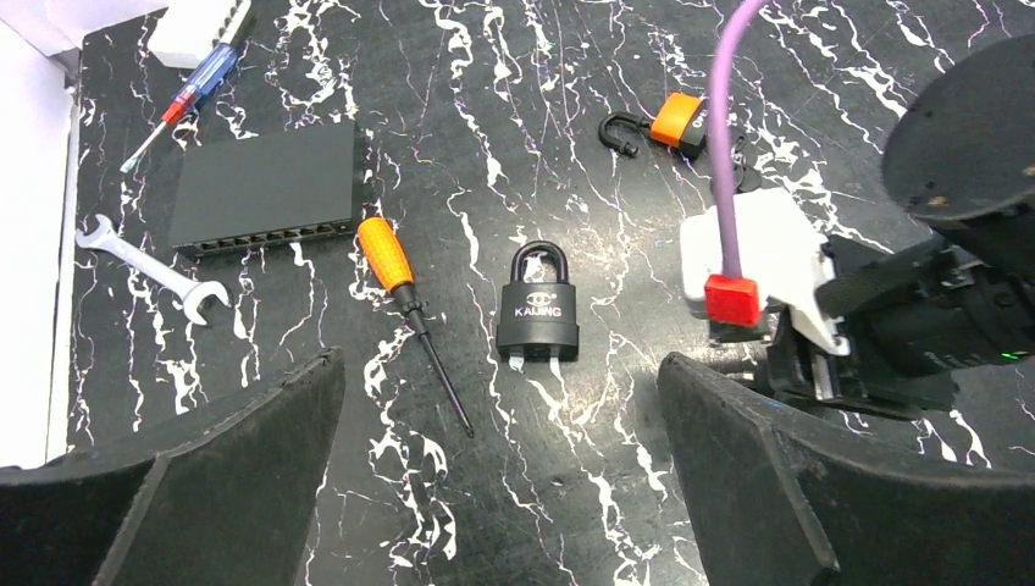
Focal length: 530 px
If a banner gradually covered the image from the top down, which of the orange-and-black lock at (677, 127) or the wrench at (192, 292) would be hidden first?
the orange-and-black lock
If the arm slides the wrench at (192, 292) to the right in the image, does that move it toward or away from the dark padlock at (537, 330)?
toward
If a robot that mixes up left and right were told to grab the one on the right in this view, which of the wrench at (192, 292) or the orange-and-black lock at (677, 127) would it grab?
the wrench
